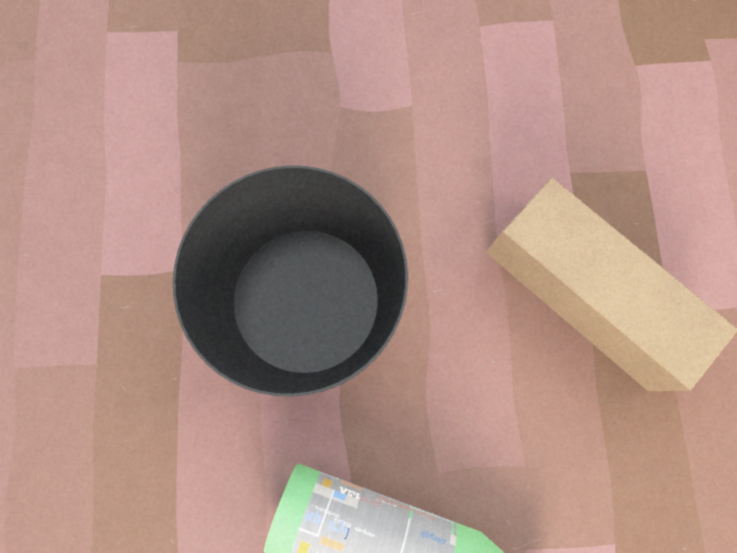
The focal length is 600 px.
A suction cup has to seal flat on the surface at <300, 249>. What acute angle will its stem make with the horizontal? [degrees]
90°.
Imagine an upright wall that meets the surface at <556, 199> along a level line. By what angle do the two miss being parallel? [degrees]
90°.
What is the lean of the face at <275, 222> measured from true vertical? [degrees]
18°.
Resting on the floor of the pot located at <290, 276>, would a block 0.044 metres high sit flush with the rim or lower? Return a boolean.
True
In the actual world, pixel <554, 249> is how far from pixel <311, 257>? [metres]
0.159 metres.
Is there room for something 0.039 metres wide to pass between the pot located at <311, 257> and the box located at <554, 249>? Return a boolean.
True
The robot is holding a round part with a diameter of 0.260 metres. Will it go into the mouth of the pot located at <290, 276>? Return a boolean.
False
